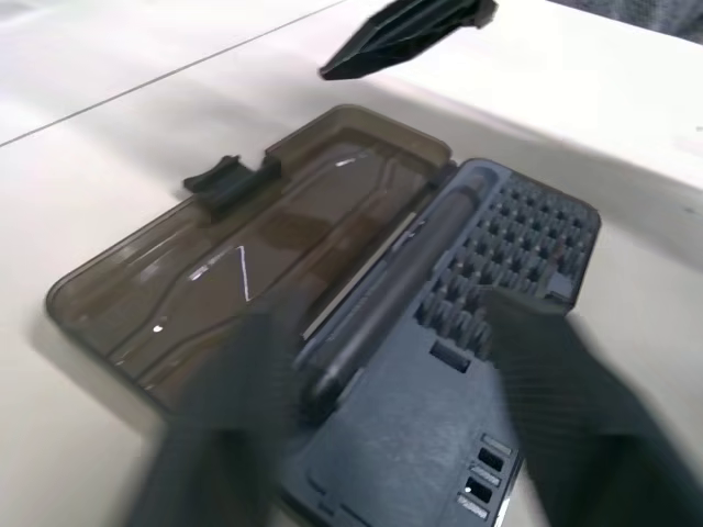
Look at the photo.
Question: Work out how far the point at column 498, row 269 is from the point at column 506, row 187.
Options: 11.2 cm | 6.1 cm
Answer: 6.1 cm

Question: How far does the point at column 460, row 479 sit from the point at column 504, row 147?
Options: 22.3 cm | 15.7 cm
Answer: 22.3 cm

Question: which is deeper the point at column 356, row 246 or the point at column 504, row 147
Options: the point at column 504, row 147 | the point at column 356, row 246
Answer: the point at column 504, row 147

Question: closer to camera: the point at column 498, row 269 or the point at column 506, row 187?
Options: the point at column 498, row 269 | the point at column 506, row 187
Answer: the point at column 498, row 269

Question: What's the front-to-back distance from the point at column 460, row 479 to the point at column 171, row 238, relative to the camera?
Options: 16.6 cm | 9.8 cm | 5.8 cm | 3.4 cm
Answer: 5.8 cm

